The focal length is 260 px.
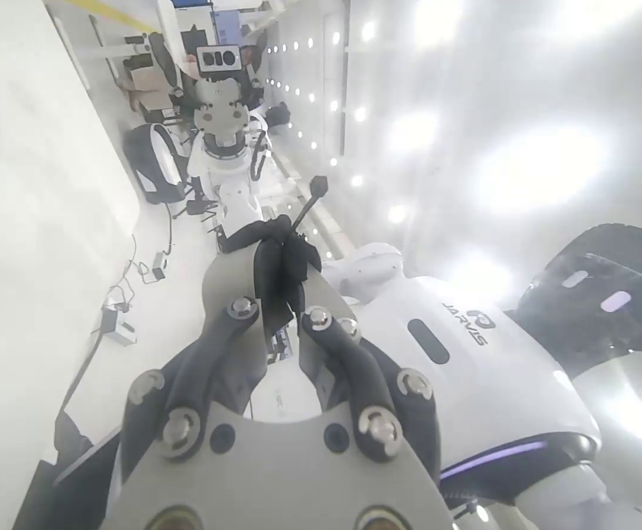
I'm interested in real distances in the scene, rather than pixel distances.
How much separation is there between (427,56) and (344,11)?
264.7 centimetres

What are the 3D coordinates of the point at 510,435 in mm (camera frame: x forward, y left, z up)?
(334, -203, -185)

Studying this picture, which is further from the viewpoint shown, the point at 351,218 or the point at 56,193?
the point at 351,218

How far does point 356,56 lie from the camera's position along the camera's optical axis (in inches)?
266.08

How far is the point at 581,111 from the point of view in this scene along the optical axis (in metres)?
4.460

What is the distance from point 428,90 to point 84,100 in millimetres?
7064

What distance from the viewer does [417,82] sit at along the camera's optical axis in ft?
19.767

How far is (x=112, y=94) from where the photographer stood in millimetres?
1929

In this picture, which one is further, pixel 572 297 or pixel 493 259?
pixel 493 259

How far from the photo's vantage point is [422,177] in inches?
265.01

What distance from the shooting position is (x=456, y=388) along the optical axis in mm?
355

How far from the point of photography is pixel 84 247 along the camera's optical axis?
0.383 m

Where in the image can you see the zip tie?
(305, 208)

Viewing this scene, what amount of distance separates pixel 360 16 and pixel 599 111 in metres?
5.285

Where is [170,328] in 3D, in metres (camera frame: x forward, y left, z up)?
(2.416, 1.463, -0.612)

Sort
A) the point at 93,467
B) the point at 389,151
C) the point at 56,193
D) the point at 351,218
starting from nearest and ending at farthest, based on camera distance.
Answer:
the point at 56,193 → the point at 93,467 → the point at 389,151 → the point at 351,218

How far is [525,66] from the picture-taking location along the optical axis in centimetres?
471.8

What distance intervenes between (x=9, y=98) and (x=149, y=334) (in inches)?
81.87
